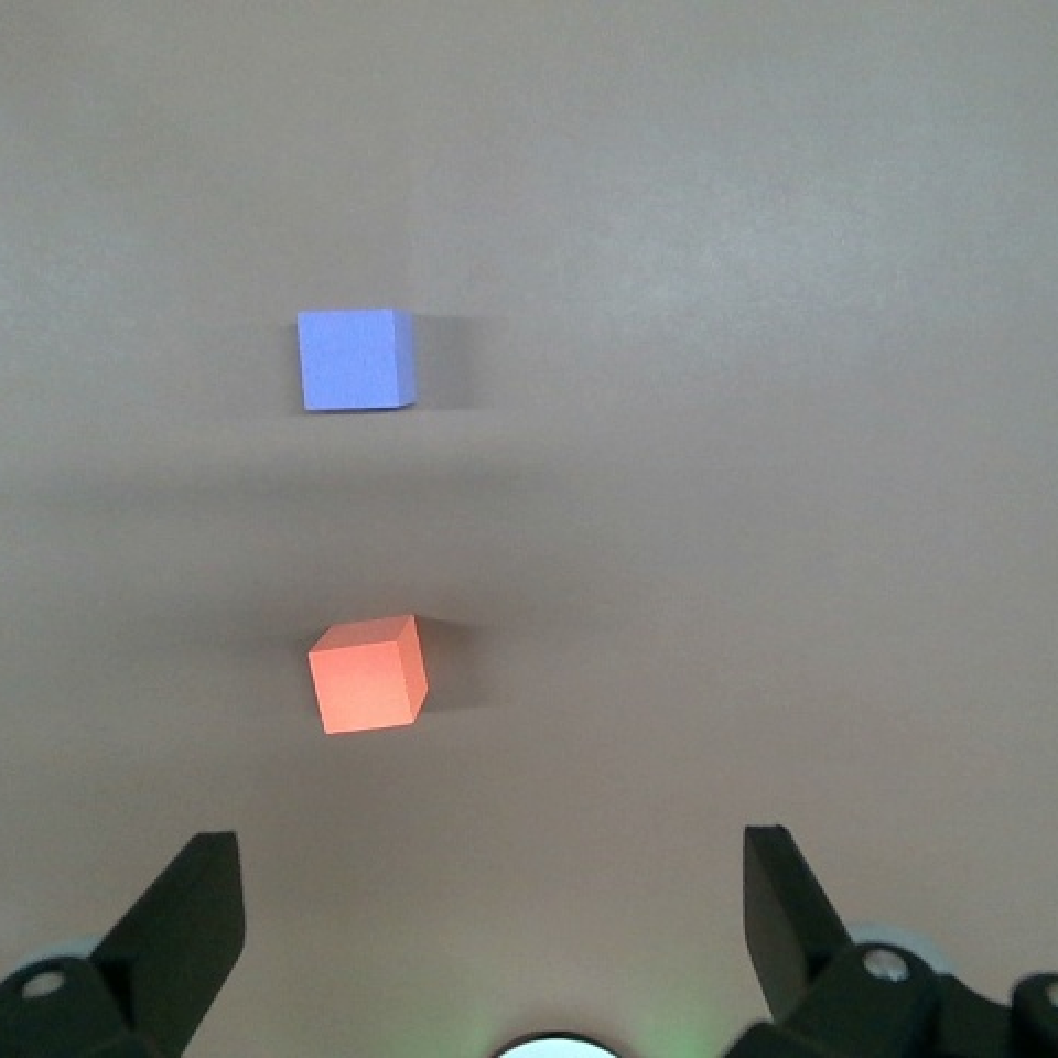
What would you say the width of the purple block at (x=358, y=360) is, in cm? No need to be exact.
It's about 8 centimetres across.
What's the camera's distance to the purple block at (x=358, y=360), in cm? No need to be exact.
Maybe 52 centimetres.
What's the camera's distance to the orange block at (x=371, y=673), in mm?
571 millimetres from the camera.
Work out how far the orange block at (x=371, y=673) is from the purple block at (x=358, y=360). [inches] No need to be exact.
My estimate is 8 inches.
